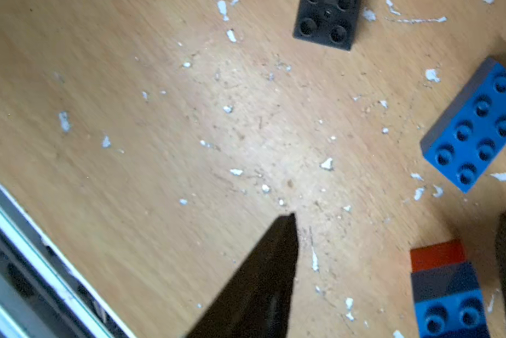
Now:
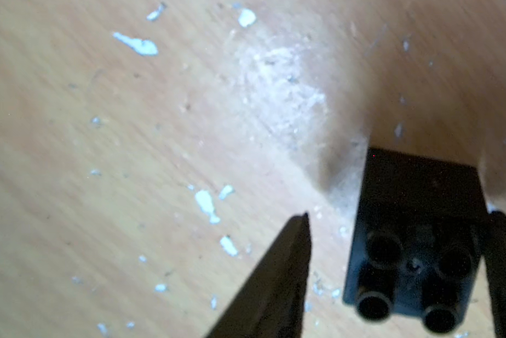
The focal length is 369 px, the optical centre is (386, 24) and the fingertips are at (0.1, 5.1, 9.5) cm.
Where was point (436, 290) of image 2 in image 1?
[336, 23]
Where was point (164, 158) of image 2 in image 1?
out of view
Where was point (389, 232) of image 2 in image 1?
out of view
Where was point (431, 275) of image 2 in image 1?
[336, 17]
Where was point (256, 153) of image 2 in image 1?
out of view
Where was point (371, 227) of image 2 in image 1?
out of view
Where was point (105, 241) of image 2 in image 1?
[160, 32]
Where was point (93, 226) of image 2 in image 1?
[155, 22]
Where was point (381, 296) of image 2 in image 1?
[311, 21]
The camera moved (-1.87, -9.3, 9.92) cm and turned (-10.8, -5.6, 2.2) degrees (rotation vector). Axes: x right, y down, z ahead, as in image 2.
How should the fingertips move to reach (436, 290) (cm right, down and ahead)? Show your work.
In image 1: (336, 23)
Lens distortion: small
Corrected for the turn = (336, 23) rotated by (10.8, 5.6, -2.2) degrees = (371, -46)
Shift in y = -46 − 290 = -336 px
Pixels from centre = -46 − 24 = -70 px
Depth = (focal length × move down − pixels from centre × move ahead) ÷ shift = (369 × (-9.3) − (-70) × 9.92) ÷ (-336) = (-3431.7 − (-694.4)) ÷ (-336) = -2737.3 ÷ (-336) = 8.1 cm
Right of the camera ≈ 1.1 cm
Down from the camera ≈ 5.5 cm
From the fingertips = (right, down, depth) − fingertips = (1.1, 5.5, 8.1) − (0.1, 5.1, 9.5) = (1.0, 0.4, -1.4) cm
Would the fingertips close on that exact spot? yes
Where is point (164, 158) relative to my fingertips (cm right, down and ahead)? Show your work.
In image 1: out of view, so can't triangulate
Depth ≈ 10.5 cm
Right of the camera ≈ -6.4 cm
Down from the camera ≈ 3.6 cm
From the fingertips = (right, down, depth) − fingertips = (-6.4, 3.6, 10.5) − (0.1, 5.1, 9.5) = (-6.5, -1.5, 1.0) cm
Would the fingertips close on that exact spot? no
